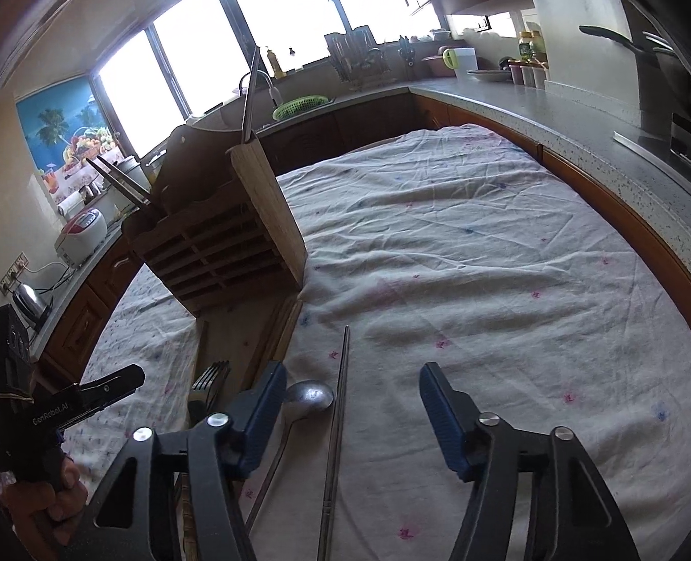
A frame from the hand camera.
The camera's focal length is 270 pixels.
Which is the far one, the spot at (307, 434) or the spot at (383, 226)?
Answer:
spot at (383, 226)
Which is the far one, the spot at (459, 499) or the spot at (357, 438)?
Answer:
spot at (357, 438)
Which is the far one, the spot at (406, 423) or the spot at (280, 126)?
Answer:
spot at (280, 126)
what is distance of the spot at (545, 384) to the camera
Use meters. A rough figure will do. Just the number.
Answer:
0.12
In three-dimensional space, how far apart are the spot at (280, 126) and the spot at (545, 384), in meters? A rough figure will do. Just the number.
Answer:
1.30
